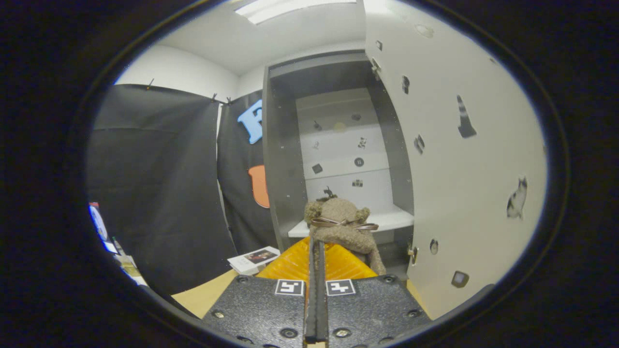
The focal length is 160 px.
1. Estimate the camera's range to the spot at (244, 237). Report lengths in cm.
91.6cm
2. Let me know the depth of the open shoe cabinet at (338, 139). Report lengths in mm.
631mm
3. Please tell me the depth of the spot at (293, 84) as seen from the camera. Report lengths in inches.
21.0in
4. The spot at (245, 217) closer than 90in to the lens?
Yes
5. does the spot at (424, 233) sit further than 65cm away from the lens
No
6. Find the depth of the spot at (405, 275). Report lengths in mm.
304mm
